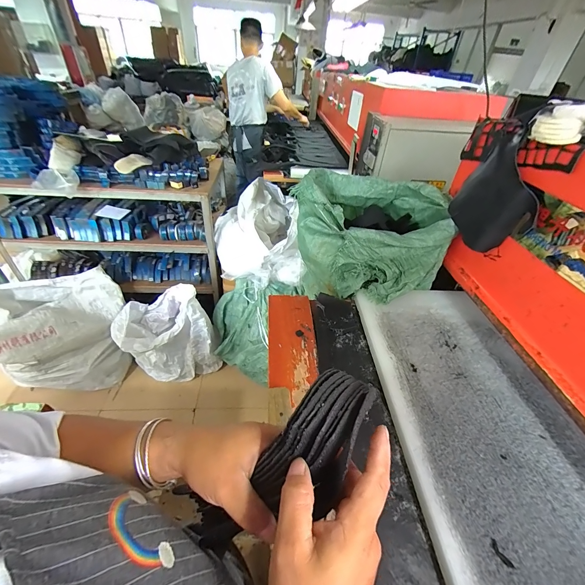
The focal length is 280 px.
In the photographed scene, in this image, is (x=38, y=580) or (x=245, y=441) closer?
(x=38, y=580)

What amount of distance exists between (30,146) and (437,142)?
1.59 m

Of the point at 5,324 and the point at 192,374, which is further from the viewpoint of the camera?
the point at 192,374

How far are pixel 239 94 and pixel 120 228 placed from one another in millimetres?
1382

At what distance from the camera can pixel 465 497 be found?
0.43 metres

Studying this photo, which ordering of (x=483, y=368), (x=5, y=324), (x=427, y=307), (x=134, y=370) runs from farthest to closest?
(x=134, y=370) → (x=5, y=324) → (x=427, y=307) → (x=483, y=368)

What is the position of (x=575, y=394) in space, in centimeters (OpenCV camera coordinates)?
(47.9, 17.2, 47.9)

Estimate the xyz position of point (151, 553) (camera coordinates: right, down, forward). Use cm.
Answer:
(-9.8, 18.2, 19.7)

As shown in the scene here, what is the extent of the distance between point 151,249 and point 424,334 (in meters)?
1.34

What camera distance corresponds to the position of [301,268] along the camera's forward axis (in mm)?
1455

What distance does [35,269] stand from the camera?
59.60 inches

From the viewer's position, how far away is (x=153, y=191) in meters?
1.27

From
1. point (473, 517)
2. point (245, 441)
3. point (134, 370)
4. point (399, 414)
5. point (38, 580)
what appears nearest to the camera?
point (38, 580)

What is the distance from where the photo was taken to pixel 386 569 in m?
0.40

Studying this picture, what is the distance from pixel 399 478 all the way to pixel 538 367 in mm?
337

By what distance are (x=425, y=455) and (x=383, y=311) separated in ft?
1.13

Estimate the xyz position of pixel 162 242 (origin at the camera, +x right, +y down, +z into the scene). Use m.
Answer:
(-0.670, -0.257, 1.456)

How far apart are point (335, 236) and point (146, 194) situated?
0.92 metres

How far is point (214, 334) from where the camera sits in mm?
1619

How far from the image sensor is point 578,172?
48.0 centimetres

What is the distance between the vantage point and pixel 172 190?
131.1 cm

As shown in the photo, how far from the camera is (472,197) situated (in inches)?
26.56
